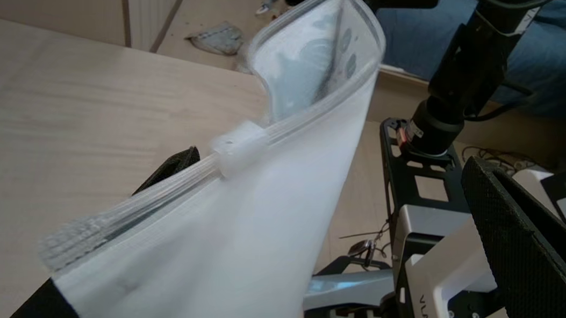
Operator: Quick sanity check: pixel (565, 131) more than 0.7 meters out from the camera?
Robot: yes
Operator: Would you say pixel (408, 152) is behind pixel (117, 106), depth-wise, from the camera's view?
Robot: yes
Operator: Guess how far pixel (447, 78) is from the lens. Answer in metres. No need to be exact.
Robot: around 0.52 meters
